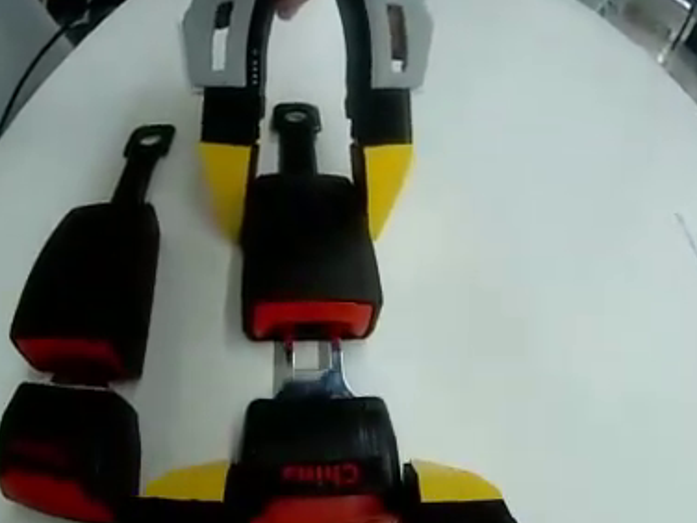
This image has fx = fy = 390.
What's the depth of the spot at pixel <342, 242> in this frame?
Its depth is about 15.3 centimetres.

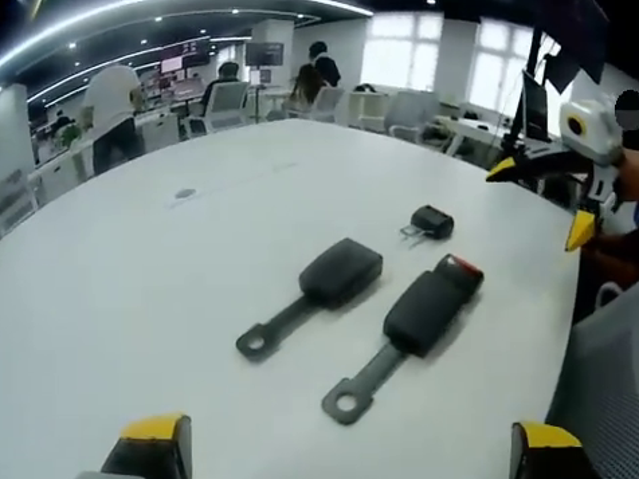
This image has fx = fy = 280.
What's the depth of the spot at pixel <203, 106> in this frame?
Its depth is about 224.5 centimetres.

